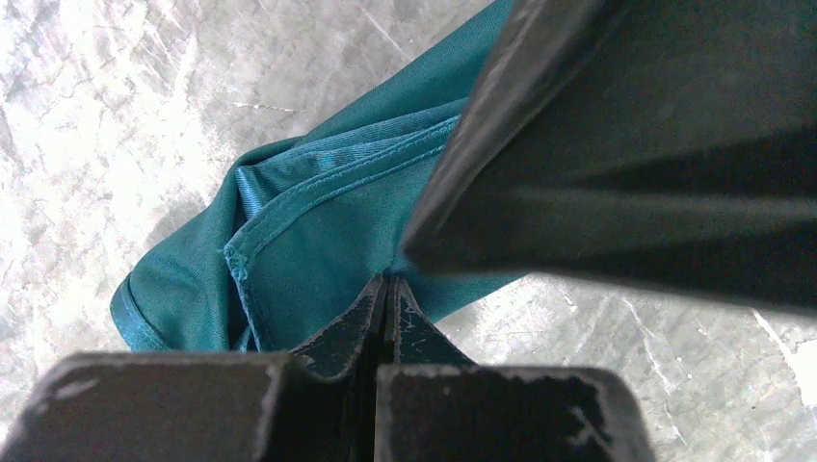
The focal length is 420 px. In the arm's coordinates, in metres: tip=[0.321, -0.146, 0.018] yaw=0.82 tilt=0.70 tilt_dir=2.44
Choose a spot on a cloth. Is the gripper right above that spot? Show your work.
Cloth: pixel (268, 264)
Spot straight below the gripper: (392, 275)
Offset right in the picture ≈ -0.040 m
Offset up in the picture ≈ 0.009 m
Picture right, in the arm's axes = (cos(yaw), sin(yaw)) = (cos(0.82), sin(0.82)) = (0.682, 0.731)
Picture up, in the arm's axes = (-sin(yaw), cos(yaw)) = (-0.731, 0.682)
Move = offset right · picture right + offset up · picture up = -0.040 · (0.682, 0.731) + 0.009 · (-0.731, 0.682) = (-0.034, -0.023) m
Target = tip + move = (0.321, -0.146) + (-0.034, -0.023) = (0.287, -0.169) m
Length of the move = √((-0.034)² + (-0.023)²) = 0.041 m
Lined up (within 0.02 m)? 0.041 ≥ 0.02, so no
